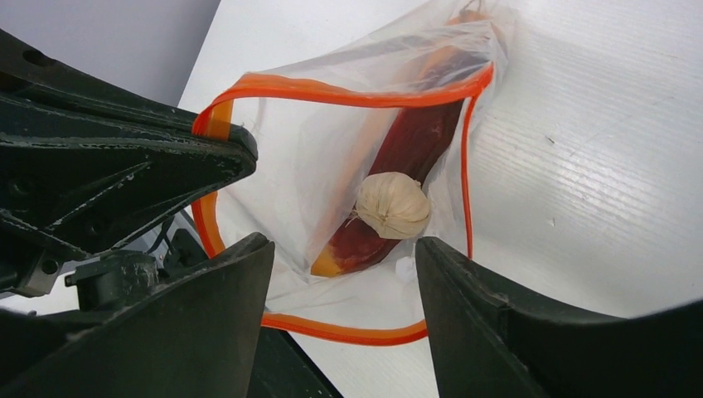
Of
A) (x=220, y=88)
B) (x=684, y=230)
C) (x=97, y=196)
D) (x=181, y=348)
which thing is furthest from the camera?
(x=220, y=88)

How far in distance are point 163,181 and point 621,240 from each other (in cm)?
28.6

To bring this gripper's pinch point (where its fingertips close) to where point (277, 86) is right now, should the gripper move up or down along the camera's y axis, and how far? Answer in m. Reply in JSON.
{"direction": "up", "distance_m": 0.056}

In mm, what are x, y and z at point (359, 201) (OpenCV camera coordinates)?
(8, 2, 252)

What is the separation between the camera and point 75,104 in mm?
128

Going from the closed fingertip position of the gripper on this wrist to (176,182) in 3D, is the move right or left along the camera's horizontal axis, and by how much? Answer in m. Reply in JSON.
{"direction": "left", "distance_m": 0.068}

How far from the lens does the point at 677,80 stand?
238 mm

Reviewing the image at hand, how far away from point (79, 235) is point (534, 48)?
1.080ft

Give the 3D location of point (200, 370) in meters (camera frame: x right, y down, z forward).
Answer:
(-0.033, 0.039, 0.080)

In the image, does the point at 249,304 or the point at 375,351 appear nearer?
the point at 249,304

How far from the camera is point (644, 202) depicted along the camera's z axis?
241 mm

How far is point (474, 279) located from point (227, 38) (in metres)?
0.538

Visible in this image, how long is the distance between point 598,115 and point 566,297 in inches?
5.34

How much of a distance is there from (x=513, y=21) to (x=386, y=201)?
20.1 cm

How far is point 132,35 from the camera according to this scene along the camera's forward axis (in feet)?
1.710

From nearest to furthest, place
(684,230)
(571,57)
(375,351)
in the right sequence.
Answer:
(684,230)
(571,57)
(375,351)

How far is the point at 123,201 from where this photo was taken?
147mm

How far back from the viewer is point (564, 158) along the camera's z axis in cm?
27.0

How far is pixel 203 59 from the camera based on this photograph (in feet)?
1.802

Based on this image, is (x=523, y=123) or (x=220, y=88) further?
(x=220, y=88)

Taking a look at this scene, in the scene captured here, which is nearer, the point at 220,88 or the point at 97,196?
the point at 97,196

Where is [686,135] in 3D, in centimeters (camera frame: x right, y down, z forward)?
(22.2, -4.1, 23.3)

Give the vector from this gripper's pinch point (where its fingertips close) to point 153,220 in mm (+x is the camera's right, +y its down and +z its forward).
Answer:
(-81, -9, 4)

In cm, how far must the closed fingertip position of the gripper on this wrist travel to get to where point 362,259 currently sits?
13.5

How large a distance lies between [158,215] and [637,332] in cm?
16.1

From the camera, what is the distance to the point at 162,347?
0.063m

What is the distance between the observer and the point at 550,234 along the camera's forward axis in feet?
0.889
